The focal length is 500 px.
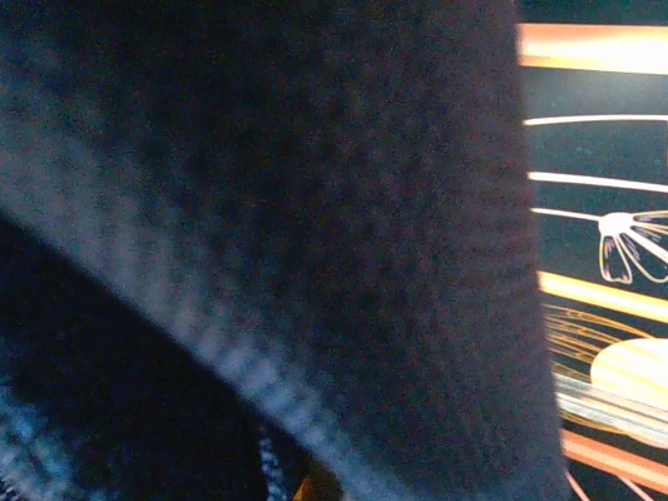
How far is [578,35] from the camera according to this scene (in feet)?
1.502

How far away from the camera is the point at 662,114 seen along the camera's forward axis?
0.475 metres

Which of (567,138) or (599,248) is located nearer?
(567,138)

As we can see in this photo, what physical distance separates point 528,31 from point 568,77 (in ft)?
0.199

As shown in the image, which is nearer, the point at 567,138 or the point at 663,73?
the point at 663,73

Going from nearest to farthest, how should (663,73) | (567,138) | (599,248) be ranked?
(663,73) < (567,138) < (599,248)

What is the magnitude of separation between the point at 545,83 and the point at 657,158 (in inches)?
5.48

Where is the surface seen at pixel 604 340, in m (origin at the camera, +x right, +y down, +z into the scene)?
(0.409, 0.135, 0.747)

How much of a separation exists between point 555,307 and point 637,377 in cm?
18.6

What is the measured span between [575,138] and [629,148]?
5.3 centimetres

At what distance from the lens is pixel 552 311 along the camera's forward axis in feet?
2.477

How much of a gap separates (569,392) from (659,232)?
1.302 feet

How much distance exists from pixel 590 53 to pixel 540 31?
0.050 meters

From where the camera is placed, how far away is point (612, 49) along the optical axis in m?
0.453

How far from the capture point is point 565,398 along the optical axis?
858mm

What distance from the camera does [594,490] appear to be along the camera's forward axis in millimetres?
773

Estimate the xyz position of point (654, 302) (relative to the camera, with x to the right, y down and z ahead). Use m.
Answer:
(0.421, 0.068, 0.648)

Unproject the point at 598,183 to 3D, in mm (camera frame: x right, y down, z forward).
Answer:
(299, -76, 560)

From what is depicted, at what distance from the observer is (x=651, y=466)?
779 millimetres

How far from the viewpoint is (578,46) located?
18.31 inches

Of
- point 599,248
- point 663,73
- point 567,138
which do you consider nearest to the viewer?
point 663,73

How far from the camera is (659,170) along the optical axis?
517mm
